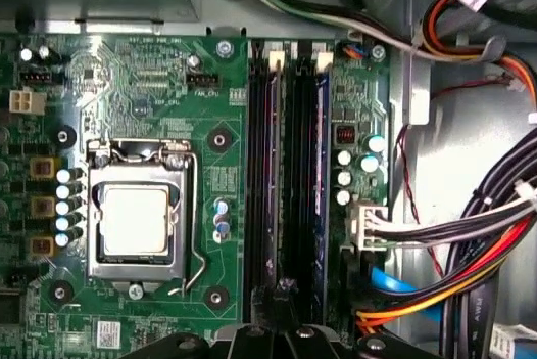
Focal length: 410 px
depth reading for the motherboard (inches): 7.6
the processor socket depth value (inches): 7.4
the processor socket span across (inches): 1.2
